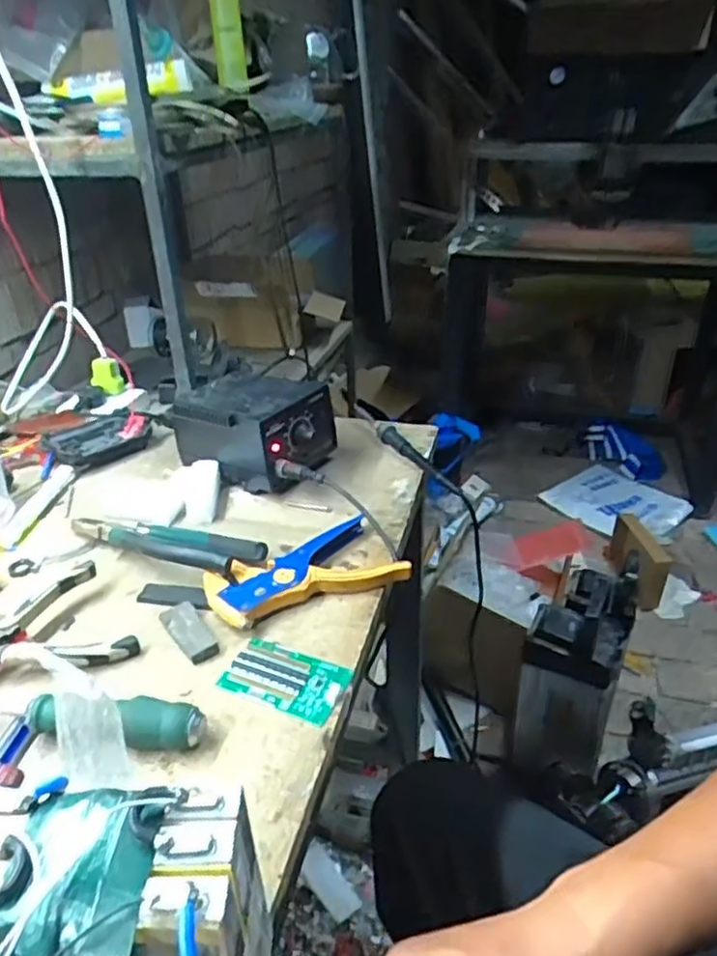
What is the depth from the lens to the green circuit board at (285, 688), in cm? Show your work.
Edge pixels: (234, 657), (341, 700)
True size across the line of sight ≈ 8.6 cm
Size in pixels = √((341 − 234)² + (700 − 657)²) = 115 px
Focal length ≈ 690 px
Distance from the camera = focal length × true size / size in pixels = 690 × 8.6 / 115 = 51.6 cm
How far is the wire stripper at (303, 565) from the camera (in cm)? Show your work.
Edge pixels: (219, 618), (408, 561)
True size across the line of sight ≈ 17.2 cm
Size in pixels = √((408 − 219)² + (618 − 561)²) = 197 px
Distance from the camera = focal length × true size / size in pixels = 690 × 17.2 / 197 = 60.2 cm
